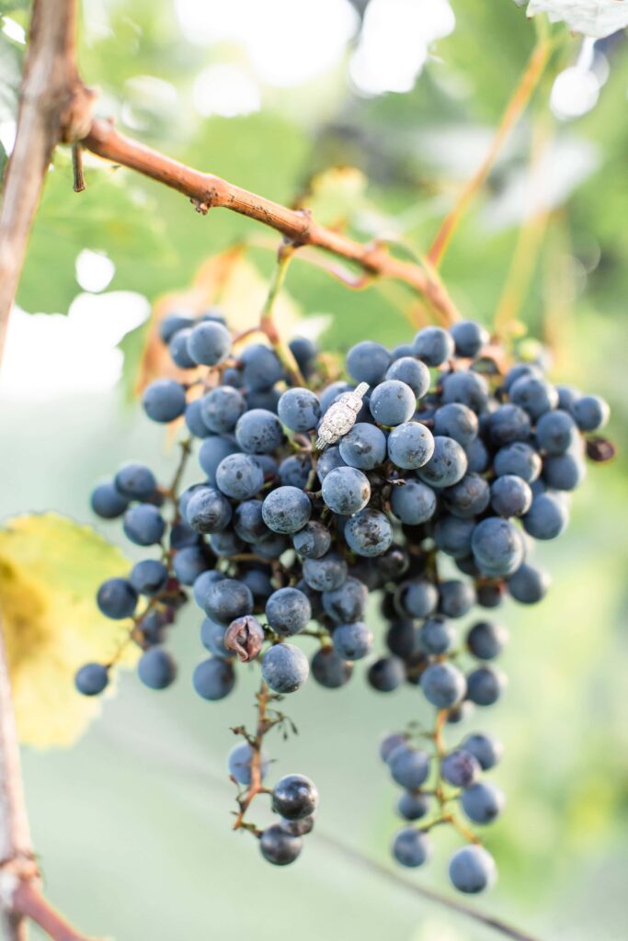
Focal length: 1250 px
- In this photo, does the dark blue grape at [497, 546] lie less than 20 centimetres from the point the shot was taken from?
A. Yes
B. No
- B. No
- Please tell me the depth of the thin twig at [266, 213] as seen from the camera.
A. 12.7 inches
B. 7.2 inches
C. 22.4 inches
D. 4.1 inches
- A. 12.7 inches
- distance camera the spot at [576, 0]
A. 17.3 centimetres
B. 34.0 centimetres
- B. 34.0 centimetres
